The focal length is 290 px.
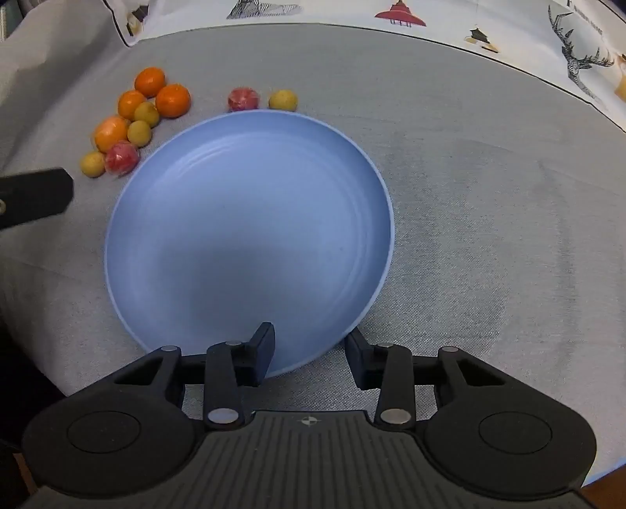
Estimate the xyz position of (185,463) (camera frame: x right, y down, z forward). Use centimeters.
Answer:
(-2.4, 3.8, 4.2)

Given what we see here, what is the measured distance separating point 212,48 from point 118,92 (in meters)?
0.133

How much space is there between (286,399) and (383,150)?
0.187 meters

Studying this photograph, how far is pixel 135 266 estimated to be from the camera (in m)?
0.159

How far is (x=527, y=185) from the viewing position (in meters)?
0.197

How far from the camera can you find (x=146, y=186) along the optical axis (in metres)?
0.185

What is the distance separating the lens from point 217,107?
0.237 m

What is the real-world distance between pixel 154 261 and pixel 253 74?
0.220m

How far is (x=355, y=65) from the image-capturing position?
261mm

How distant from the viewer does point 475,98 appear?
244mm

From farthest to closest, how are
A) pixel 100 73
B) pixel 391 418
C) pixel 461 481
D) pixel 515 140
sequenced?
pixel 100 73 > pixel 515 140 > pixel 391 418 > pixel 461 481

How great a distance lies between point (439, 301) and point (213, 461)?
0.151m

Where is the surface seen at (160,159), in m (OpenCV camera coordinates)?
(-0.110, -0.076, 0.186)

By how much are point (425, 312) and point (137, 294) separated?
0.557ft

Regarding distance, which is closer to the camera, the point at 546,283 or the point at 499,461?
the point at 499,461

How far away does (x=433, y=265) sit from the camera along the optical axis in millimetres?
170

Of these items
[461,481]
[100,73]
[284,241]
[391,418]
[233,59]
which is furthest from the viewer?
[100,73]

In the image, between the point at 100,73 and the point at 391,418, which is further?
the point at 100,73

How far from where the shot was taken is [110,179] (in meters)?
0.206

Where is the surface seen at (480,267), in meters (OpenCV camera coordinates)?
(0.111, 0.003, 0.168)

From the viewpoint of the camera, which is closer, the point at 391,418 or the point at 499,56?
the point at 391,418

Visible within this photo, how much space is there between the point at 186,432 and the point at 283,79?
29.8 cm

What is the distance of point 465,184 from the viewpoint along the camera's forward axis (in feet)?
0.641
